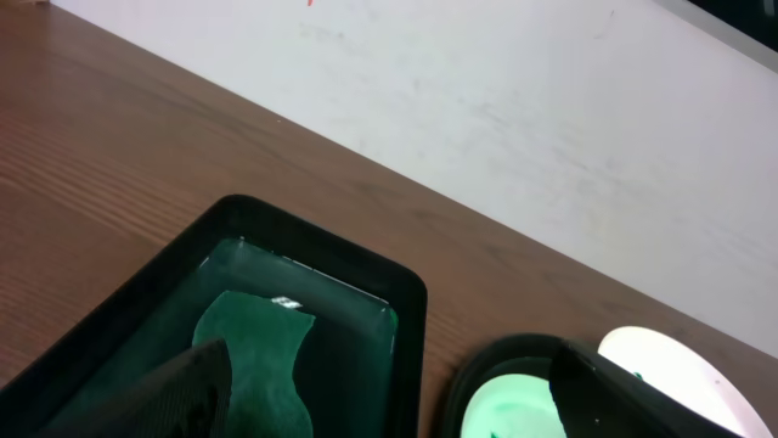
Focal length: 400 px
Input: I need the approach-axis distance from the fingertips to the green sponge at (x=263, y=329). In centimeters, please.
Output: The green sponge at (x=263, y=329) is 12 centimeters ahead.
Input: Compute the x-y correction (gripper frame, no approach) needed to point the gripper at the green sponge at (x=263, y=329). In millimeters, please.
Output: It's 80 millimeters left and 98 millimeters down in the gripper's frame.
